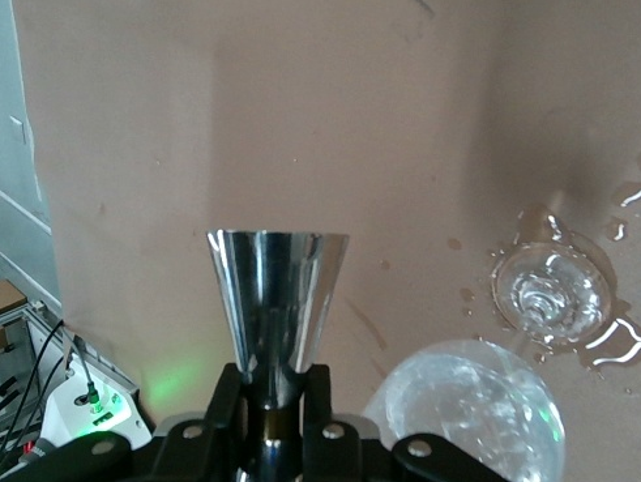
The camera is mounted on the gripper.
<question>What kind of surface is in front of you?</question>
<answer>A plain brownish tabletop</answer>
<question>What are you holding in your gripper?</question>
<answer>A shiny metal jigger</answer>
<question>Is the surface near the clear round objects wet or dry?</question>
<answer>Wet, with spilled liquid</answer>
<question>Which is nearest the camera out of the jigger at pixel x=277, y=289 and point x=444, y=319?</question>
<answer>The jigger at pixel x=277, y=289.</answer>
